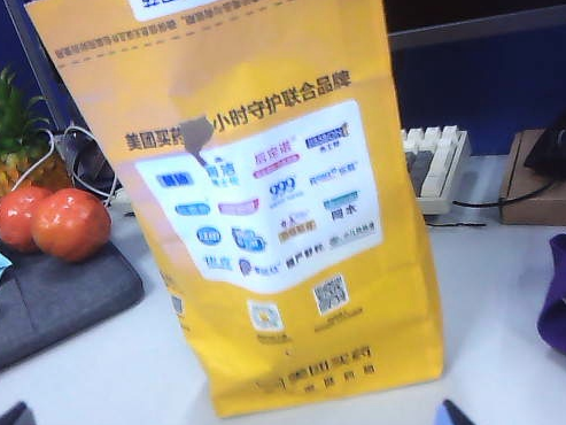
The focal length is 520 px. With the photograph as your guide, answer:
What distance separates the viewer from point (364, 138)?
258 millimetres

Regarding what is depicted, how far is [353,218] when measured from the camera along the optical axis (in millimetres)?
277

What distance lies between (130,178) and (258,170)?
2.69 inches

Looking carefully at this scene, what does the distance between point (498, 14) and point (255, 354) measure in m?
0.348

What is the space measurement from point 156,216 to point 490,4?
0.342 meters

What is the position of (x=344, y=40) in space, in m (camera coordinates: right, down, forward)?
(0.028, -0.076, 0.232)

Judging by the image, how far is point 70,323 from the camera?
18.59 inches

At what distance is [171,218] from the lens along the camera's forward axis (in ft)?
0.907

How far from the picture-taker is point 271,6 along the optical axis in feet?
0.706

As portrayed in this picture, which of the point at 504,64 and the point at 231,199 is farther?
the point at 504,64

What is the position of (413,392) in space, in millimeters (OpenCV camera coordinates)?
(84, 115, 336)

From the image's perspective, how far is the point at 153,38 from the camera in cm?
21.7

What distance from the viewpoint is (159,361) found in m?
0.420

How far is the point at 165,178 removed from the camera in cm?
25.8

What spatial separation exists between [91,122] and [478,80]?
1.594 feet

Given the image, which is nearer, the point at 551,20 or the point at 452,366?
the point at 452,366

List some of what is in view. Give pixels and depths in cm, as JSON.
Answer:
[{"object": "yellow paper bag", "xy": [268, 162], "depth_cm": 24.6}]

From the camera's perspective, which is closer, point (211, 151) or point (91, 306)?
point (211, 151)
